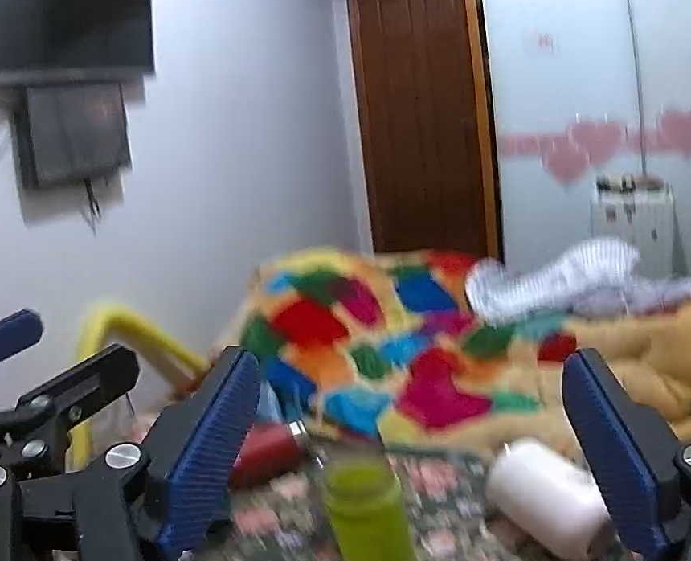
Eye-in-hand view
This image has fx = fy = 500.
Q1. the depth at the point at column 130, row 231, in m? Return JSON.
A1. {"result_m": 1.67}

Q2. How far into the scene is the point at column 188, row 144, counting from the camera, in m? Return JSON.
A2. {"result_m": 1.91}

Q3. How far is the point at column 188, row 144 to the point at column 584, row 153, in m? Return JSON.
A3. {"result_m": 1.76}

Q4. I'm trying to tell which is farther from the camera, the point at column 464, row 557 or the point at column 584, row 153. Return JSON.
A4. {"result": "point at column 584, row 153"}

Q5. Range to the point at column 500, row 13, in m? Return JSON.
A5. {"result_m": 2.02}

